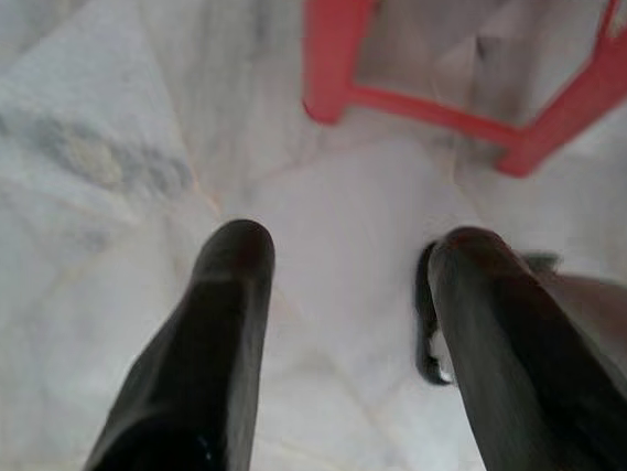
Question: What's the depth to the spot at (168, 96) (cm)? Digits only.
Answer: 64.0

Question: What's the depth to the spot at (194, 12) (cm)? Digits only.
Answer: 63.5

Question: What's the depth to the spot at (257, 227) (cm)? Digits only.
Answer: 10.1

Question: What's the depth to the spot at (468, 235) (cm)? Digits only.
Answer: 9.6

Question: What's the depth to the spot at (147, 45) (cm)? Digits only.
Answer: 64.4

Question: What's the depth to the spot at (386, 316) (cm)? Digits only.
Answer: 60.5

